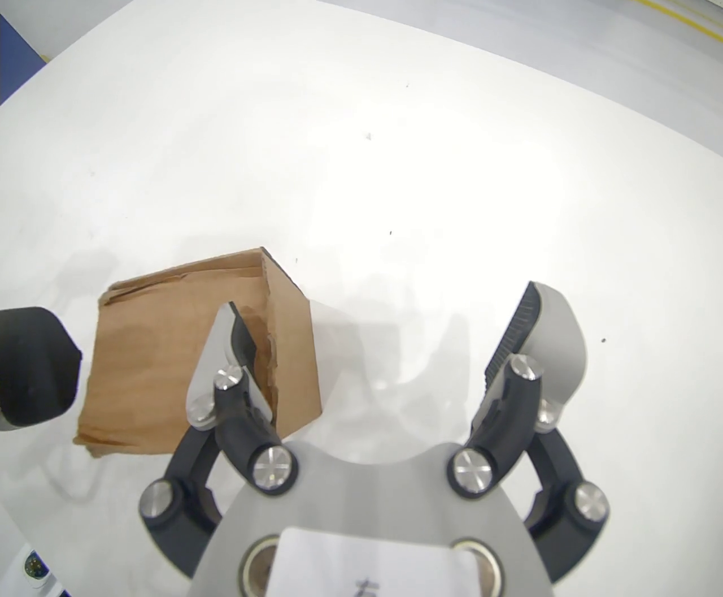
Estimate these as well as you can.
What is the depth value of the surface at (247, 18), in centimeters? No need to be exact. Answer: Around 34 centimeters.
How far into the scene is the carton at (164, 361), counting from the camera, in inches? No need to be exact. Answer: The camera is 4 inches from the carton at (164, 361).
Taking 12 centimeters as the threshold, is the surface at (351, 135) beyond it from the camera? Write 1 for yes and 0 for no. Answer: 1
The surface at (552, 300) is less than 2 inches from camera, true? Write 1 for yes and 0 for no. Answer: 0
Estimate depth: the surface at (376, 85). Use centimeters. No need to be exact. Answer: It's about 29 centimeters away.
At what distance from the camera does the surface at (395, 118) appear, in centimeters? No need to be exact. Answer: It's roughly 27 centimeters from the lens.
